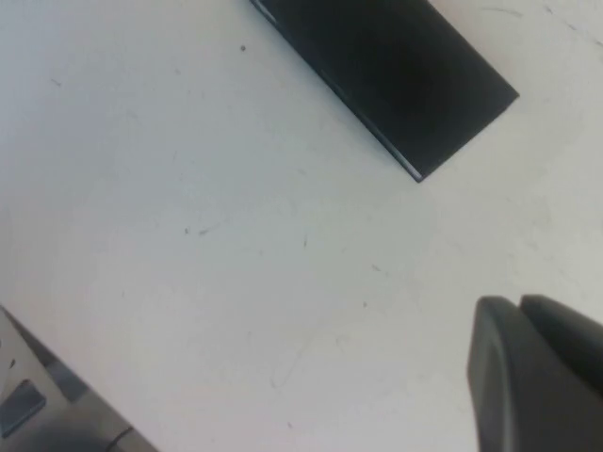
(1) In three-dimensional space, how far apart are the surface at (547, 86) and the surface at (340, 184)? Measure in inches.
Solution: about 5.0 in
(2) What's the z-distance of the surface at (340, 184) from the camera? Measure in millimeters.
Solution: about 330 mm
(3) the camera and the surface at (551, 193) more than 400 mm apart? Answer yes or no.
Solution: no
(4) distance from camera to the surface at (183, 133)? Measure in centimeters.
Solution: about 34.4 cm
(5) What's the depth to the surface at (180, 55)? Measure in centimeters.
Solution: about 34.4 cm
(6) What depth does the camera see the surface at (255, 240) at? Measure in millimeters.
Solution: about 337 mm
